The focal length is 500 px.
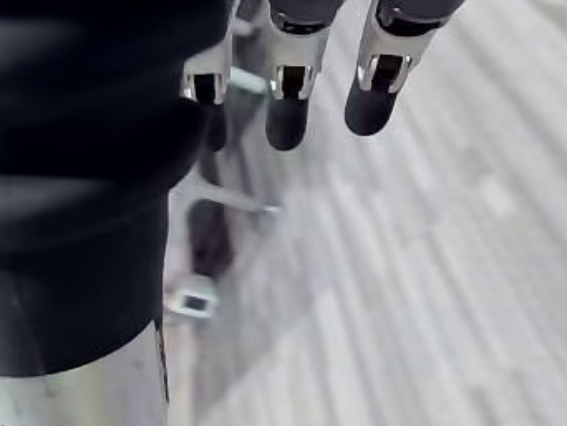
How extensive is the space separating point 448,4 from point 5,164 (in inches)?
3.87

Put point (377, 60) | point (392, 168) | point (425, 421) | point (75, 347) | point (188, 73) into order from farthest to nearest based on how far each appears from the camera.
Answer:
point (392, 168) → point (425, 421) → point (377, 60) → point (188, 73) → point (75, 347)

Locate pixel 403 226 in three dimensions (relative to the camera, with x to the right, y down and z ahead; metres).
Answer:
(0.238, 0.028, 1.065)

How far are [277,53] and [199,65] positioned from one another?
0.04 meters

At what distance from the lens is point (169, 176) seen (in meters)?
0.07

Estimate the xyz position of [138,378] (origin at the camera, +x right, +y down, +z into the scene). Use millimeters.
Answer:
(-25, 28, 83)

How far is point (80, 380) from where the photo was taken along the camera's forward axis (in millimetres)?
72

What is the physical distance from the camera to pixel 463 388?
2.786ft

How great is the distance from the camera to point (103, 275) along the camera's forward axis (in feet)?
0.21

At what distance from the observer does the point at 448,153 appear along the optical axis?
1.02 metres

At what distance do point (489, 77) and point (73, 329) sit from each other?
1034 mm

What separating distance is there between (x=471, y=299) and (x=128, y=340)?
2.904 feet

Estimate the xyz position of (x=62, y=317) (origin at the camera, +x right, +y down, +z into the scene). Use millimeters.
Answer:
(-29, 14, 63)

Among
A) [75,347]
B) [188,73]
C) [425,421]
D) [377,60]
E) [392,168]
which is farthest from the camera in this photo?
[392,168]

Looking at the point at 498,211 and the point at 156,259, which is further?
the point at 498,211

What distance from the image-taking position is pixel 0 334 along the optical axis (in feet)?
0.20

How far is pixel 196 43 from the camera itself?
61mm

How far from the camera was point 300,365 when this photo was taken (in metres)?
1.25

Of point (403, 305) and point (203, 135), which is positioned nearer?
point (203, 135)

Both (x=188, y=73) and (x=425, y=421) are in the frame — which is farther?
(x=425, y=421)

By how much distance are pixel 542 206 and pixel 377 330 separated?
1.257 feet

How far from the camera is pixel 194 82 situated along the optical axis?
12.9 centimetres

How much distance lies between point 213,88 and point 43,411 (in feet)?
0.31
